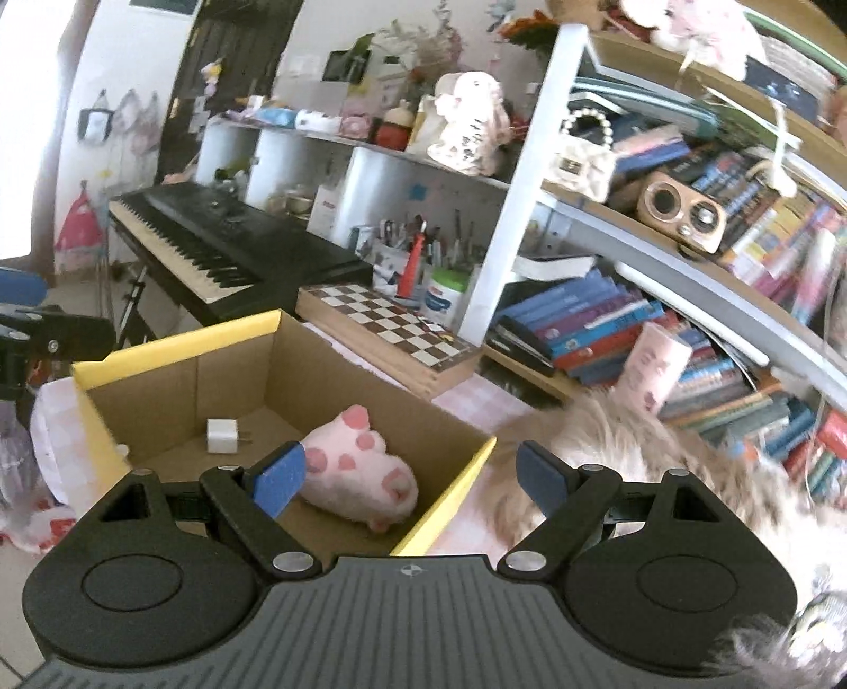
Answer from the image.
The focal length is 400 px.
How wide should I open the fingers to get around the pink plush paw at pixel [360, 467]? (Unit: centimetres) About 10.0 cm.
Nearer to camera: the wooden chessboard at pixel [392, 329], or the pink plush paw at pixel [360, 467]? The pink plush paw.
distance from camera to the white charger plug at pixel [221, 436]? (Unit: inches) About 12.6 in.
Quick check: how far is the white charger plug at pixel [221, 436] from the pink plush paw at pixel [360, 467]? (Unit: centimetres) About 13.3 cm.
